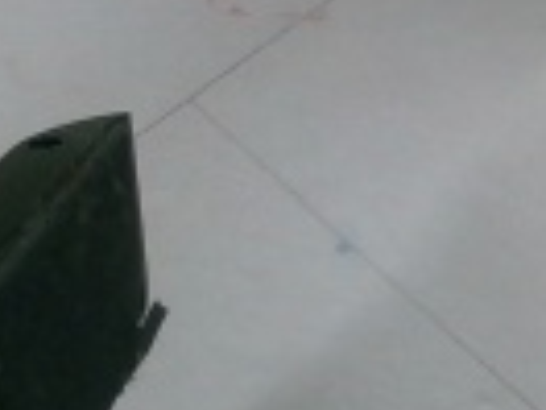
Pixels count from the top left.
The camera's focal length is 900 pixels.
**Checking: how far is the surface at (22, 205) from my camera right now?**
0.089 m.

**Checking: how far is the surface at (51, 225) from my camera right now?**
0.087 m.

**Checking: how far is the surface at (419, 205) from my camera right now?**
0.161 m.

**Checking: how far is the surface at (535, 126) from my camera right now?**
0.169 m.

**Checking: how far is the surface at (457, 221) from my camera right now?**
0.159 m.

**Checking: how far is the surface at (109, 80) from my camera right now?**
0.177 m.

